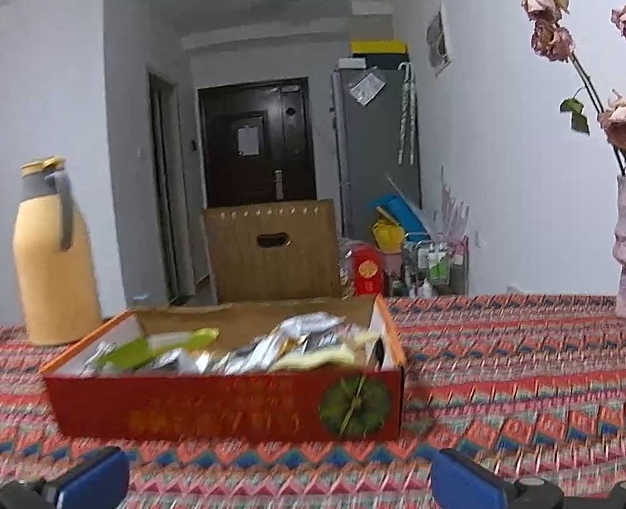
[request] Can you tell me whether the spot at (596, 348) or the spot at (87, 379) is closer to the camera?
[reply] The spot at (87, 379)
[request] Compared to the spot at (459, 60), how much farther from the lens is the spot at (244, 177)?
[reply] 2960 mm
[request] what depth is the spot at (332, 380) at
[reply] 349 mm
